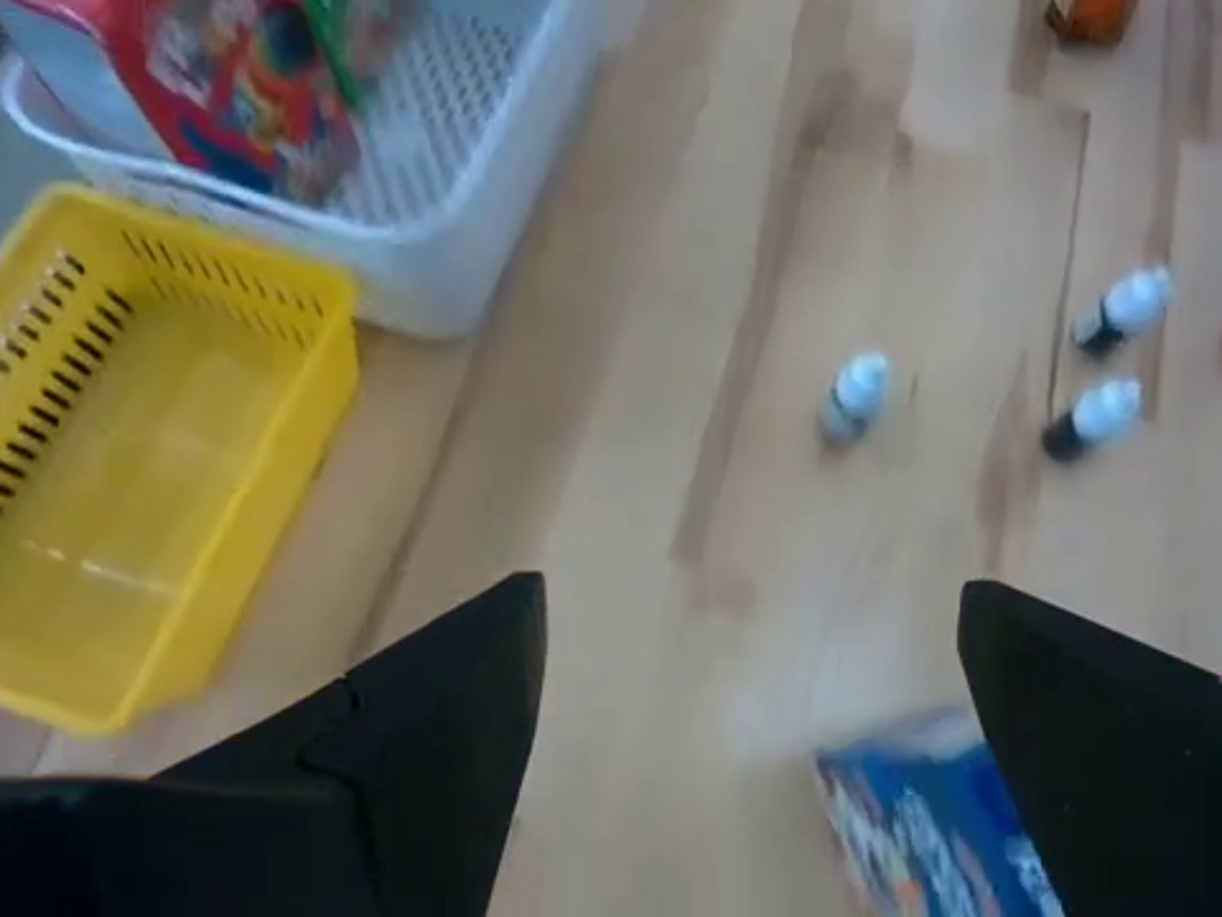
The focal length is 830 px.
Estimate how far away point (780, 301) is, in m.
0.342
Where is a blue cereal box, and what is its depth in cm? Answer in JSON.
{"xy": [943, 862], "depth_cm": 18.6}
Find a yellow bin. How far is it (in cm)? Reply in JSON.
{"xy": [100, 424], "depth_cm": 29.8}
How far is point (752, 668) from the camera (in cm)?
29.0
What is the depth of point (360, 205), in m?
0.338
